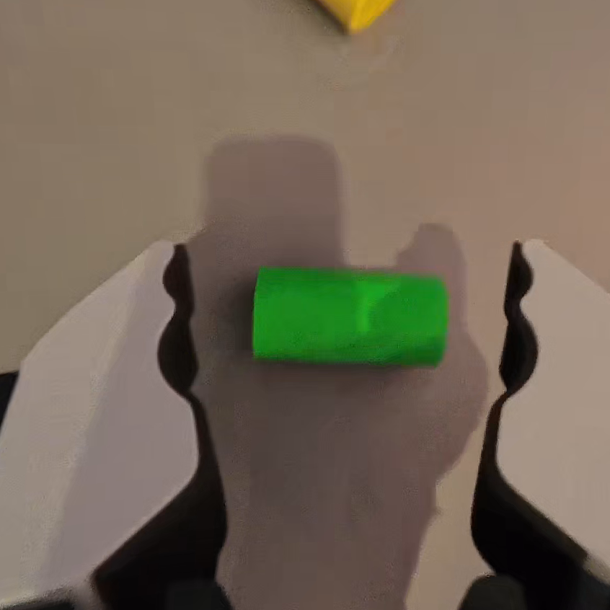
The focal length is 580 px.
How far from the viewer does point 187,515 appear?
0.073 m

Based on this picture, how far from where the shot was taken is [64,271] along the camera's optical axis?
21.3cm

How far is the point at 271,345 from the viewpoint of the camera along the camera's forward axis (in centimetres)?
18.5

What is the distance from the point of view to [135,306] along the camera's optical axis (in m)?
0.107

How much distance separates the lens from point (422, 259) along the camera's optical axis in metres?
0.211

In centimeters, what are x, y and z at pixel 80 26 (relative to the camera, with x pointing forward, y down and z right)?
(21.7, -10.4, -8.2)

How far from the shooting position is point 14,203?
0.214m

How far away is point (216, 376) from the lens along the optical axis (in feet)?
0.690

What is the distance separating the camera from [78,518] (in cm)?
7.2

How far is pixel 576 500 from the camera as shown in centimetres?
6.9
